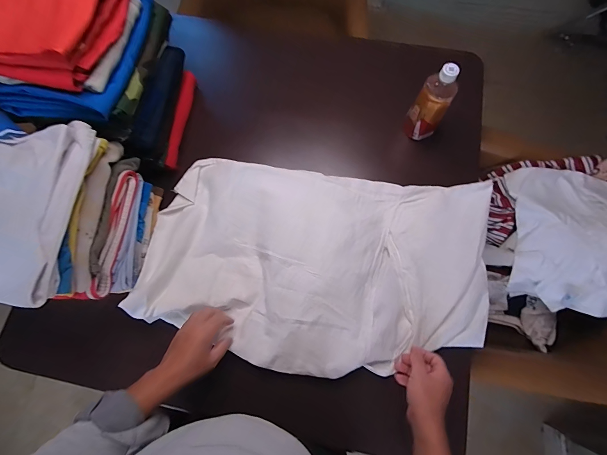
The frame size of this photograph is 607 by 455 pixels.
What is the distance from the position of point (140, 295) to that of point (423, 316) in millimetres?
560

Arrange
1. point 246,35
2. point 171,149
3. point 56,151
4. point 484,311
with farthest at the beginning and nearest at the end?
point 246,35 > point 171,149 > point 484,311 > point 56,151

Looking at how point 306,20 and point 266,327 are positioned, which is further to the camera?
point 306,20

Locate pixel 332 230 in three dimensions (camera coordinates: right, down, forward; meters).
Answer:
(0.060, 0.006, 0.606)

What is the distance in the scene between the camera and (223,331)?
1.933ft

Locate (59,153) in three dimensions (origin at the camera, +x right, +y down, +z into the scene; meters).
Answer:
(-0.381, -0.116, 0.454)

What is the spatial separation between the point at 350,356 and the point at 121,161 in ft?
1.927

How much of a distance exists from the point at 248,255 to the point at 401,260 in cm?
33.3

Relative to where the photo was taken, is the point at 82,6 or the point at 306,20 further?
the point at 306,20

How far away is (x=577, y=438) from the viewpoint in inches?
41.65

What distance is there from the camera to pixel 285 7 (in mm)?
1575

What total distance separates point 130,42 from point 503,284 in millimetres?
1055

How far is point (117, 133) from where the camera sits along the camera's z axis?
0.563m

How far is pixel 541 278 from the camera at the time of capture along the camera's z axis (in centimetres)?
76.5

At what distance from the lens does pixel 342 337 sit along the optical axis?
1.837 feet

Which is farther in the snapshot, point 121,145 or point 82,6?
point 121,145

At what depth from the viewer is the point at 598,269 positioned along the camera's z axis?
28.13 inches

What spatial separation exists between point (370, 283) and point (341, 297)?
0.076m

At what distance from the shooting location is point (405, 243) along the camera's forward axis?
0.627 metres

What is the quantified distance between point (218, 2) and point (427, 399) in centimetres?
177.3

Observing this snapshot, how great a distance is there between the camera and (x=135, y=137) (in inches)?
23.50

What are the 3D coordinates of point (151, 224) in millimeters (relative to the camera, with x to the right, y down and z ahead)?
(-338, -6, 644)

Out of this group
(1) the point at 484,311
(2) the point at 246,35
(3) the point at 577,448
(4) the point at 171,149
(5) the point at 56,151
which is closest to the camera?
(5) the point at 56,151
